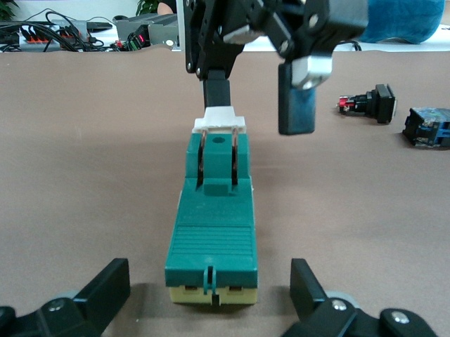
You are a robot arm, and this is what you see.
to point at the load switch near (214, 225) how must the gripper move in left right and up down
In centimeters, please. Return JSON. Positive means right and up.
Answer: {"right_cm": 0.4, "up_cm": 3.6}
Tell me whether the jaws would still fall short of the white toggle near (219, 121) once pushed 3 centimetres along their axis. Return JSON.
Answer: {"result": true}
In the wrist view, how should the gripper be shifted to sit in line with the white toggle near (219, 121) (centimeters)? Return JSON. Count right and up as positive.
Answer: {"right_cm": 0.5, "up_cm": 9.6}
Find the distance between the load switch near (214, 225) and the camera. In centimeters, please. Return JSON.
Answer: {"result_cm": 14.3}
